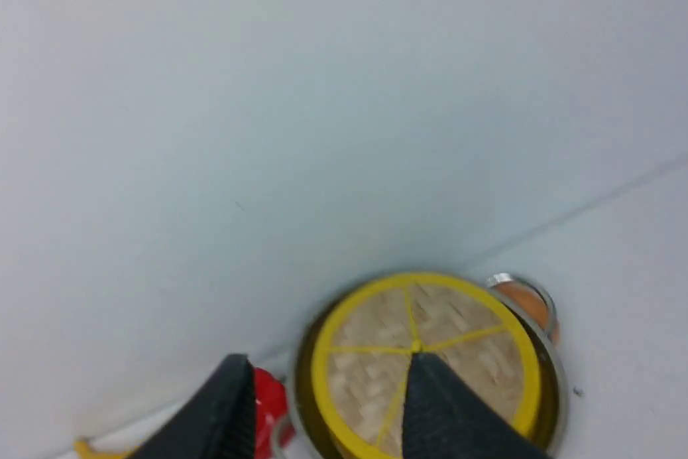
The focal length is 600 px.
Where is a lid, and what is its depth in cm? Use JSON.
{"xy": [416, 312], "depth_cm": 63.9}
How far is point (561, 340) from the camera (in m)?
0.732
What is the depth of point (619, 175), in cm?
73.3
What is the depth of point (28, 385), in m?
0.556
